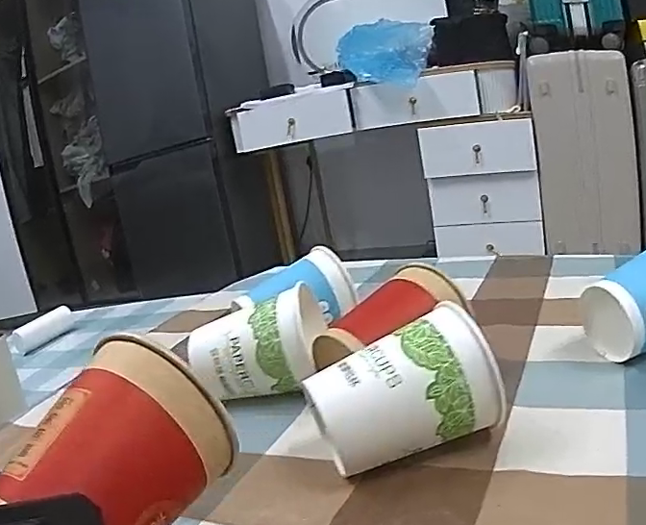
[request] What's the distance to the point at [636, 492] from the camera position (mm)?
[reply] 220
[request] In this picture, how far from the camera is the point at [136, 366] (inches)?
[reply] 7.7
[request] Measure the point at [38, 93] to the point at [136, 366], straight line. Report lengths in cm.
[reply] 273.9
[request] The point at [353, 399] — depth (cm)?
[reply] 26.4
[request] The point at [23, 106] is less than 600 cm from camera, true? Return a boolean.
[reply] True
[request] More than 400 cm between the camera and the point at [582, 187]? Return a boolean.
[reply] False
